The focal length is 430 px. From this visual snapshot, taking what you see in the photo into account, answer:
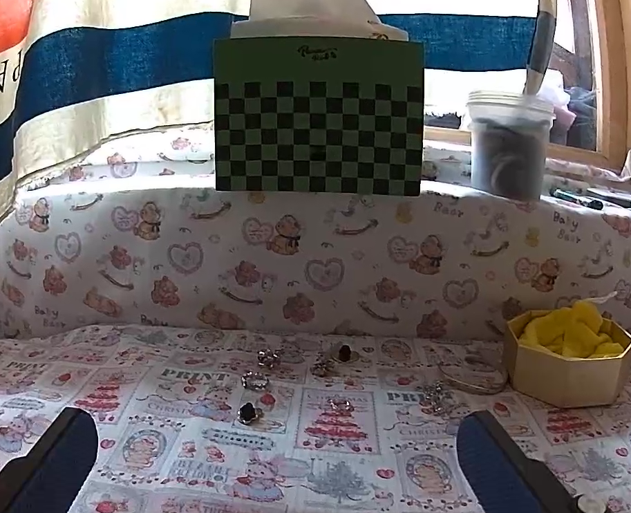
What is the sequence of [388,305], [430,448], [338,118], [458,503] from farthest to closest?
1. [388,305]
2. [338,118]
3. [430,448]
4. [458,503]

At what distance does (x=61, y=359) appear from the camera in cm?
32.6

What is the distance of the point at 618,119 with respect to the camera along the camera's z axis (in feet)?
1.582

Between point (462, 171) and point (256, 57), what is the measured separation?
268 millimetres

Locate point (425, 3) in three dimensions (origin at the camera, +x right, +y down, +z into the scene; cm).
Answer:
(11.8, -26.0, 37.1)

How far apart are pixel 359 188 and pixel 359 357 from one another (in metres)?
0.145

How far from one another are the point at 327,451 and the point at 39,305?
14.00 inches

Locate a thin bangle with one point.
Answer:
(473, 376)

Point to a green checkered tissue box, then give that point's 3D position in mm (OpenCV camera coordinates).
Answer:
[317,124], at (3, -107, 331)

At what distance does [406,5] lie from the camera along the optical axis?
380 millimetres

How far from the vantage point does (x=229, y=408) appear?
27.3 centimetres

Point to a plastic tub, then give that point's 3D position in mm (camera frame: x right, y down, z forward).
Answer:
[510, 146], at (189, -108, 371)

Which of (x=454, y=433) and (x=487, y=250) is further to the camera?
(x=487, y=250)

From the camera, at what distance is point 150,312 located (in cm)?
40.2

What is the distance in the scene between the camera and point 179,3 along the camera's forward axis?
0.318 m

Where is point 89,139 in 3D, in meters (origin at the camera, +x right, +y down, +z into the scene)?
(-0.182, -0.100, 0.303)

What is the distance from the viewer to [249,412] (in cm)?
26.5

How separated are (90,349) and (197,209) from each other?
0.166 m

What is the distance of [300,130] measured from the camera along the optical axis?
0.333 meters

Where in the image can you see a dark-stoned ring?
[248,412]

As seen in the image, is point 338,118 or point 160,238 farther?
point 160,238

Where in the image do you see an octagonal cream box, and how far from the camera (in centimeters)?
[568, 367], 27.0 centimeters
